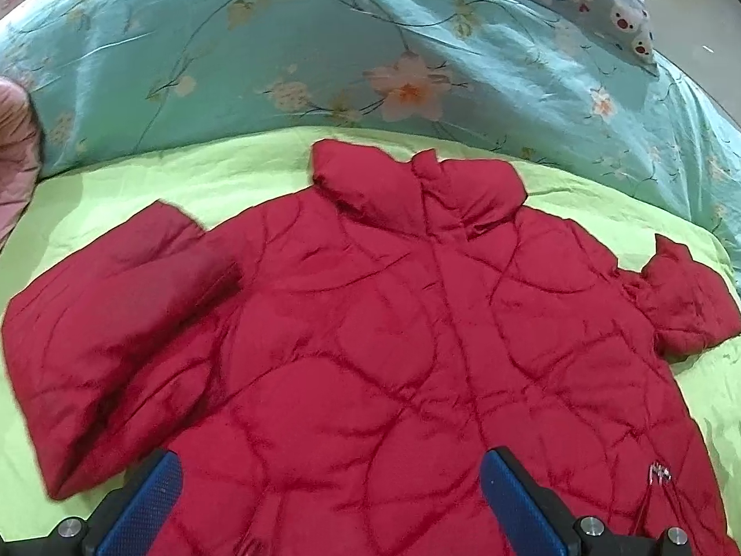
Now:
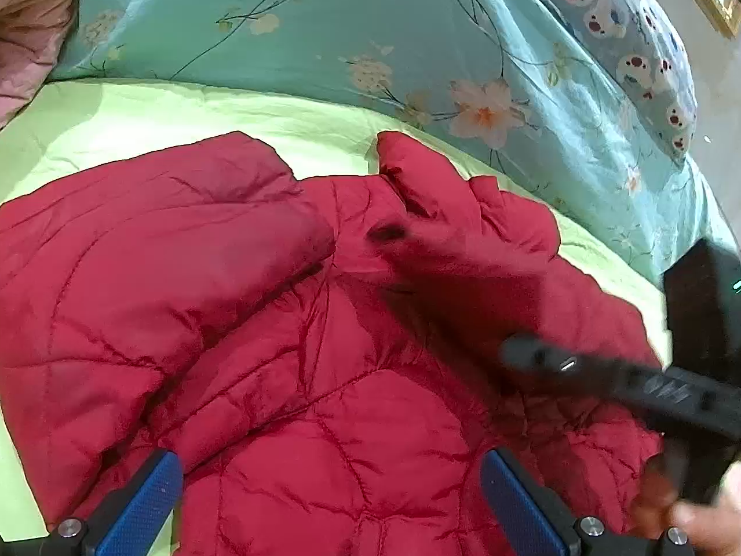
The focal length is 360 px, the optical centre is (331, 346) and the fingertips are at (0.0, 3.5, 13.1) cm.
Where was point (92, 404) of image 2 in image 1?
[64, 415]
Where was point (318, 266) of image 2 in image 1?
[235, 289]
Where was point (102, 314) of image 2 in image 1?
[66, 359]
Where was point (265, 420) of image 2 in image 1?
[185, 414]
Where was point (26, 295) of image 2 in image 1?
[28, 356]
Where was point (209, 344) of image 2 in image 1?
[139, 365]
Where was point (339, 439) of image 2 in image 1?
[247, 424]
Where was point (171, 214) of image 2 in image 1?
[106, 283]
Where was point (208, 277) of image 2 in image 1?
[127, 321]
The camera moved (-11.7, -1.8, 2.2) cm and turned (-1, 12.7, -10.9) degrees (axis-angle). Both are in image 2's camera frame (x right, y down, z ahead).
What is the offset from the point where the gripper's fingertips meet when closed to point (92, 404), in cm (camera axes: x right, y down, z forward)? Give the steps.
Same point in image 1: (64, 415)
Lens distortion: too large to triangulate
Estimated depth ≈ 11.4 cm
Right of the camera ≈ -9.1 cm
Down from the camera ≈ 2.2 cm
Offset = (right, down, depth) - fingertips = (-9.1, 2.2, 11.4) - (0.0, 3.5, 13.1) = (-9.1, -1.3, -1.7) cm
Between the fingers? no
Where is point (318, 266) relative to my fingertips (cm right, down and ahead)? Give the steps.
Same point in image 1: (235, 289)
Lens distortion: small
Corrected for the turn = (235, 289) rotated by (1, -12.7, 10.9) degrees = (157, 251)
Parallax in x = 157 - 318 = -161 px
Pixels from centre = 157 - 331 = -174 px
Depth = (focal length * move right - pixels from centre * move ahead) / parallax = (360 * (-11.7) - (-174) * 2.2) / (-161) = (-4212 - (-382.8)) / (-161) = -3829.2 / (-161) = 23.8 cm
Right of the camera = (x - centre x) * depth / focal length = (318 - 331) * 23.8 / 360 = -0.9 cm
Down from the camera = (y - centre y) * depth / focal length = (266 - 346) * 23.8 / 360 = -5.3 cm
Offset = (right, down, depth) - fingertips = (-0.9, -5.3, 23.8) - (0.0, 3.5, 13.1) = (-0.9, -8.8, 10.7) cm
Between the fingers? no
